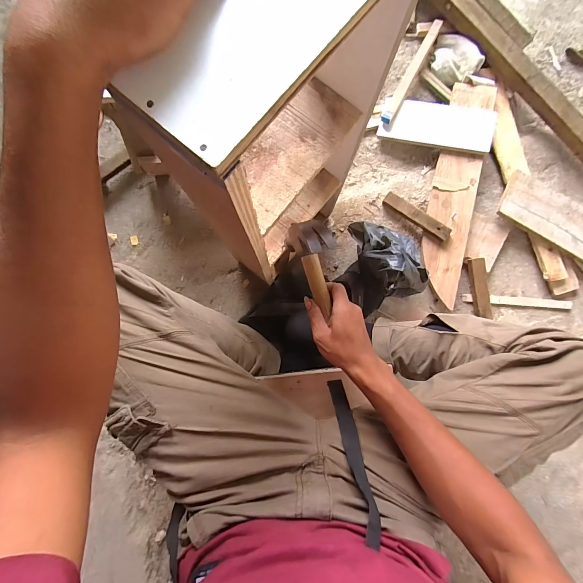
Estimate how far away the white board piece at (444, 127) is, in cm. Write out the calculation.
Edges: (379, 124), (493, 138)
Physical size: about 28.2 cm
Apparent size = sqrt((493 - 379)^2 + (138 - 124)^2) = 115 px
Focal length: about 320 px
Depth = focal length * physical size / apparent size = 320 * 28.2 / 115 = 78.5 cm
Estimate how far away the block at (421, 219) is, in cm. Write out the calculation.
Edges: (385, 196), (449, 238)
Physical size: about 18.3 cm
Apparent size = sqrt((449 - 385)^2 + (238 - 196)^2) = 77 px
Depth = focal length * physical size / apparent size = 320 * 18.3 / 77 = 76.1 cm
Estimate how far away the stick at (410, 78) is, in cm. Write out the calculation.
Edges: (441, 19), (383, 125)
Physical size: about 30.2 cm
Apparent size = sqrt((441 - 383)^2 + (125 - 19)^2) = 121 px
Depth = focal length * physical size / apparent size = 320 * 30.2 / 121 = 79.9 cm
